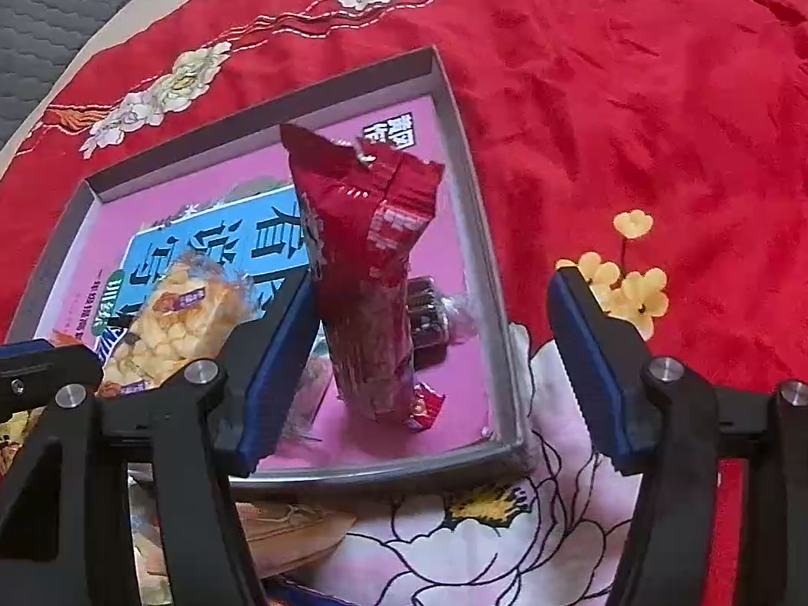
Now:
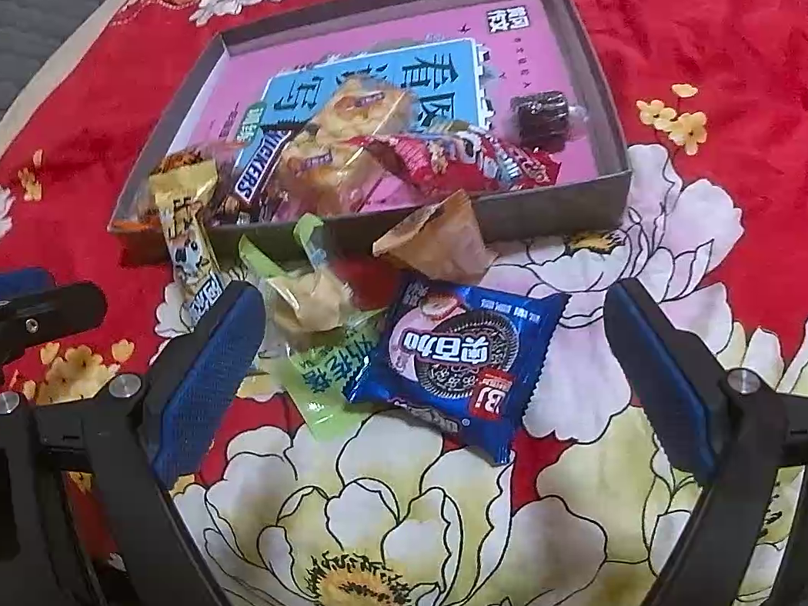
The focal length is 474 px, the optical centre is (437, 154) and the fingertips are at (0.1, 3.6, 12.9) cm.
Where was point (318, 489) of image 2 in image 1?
out of view
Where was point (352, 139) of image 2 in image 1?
[169, 360]
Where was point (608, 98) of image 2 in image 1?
[494, 282]
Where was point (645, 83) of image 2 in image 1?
[570, 224]
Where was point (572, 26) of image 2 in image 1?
[460, 149]
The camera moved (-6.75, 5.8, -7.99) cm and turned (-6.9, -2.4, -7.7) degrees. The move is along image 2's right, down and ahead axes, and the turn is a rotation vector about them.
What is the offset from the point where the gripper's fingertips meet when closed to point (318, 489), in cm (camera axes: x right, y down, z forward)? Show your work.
Same point in image 1: out of view, so can't triangulate
Estimated depth: about 15.0 cm
Right of the camera: about -4.8 cm
Down from the camera: about 13.4 cm
From the fingertips = (right, down, depth) - fingertips = (-4.8, 13.4, 15.0) - (0.1, 3.6, 12.9) = (-4.9, 9.8, 2.1) cm
If I closed now, would that point be between the fingertips? no
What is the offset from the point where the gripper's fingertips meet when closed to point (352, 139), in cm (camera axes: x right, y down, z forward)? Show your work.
Same point in image 1: (169, 360)
Lens distortion: too large to triangulate
Estimated depth: about 24.8 cm
Right of the camera = (x - centre x) * depth / focal length = (352 - 437) * 24.8 / 474 = -4.4 cm
Down from the camera = (y - centre y) * depth / focal length = (139 - 154) * 24.8 / 474 = -0.8 cm
From the fingertips = (right, down, depth) - fingertips = (-4.4, -0.8, 24.8) - (0.1, 3.6, 12.9) = (-4.5, -4.4, 11.9) cm
If I closed now, would that point be between the fingertips? no
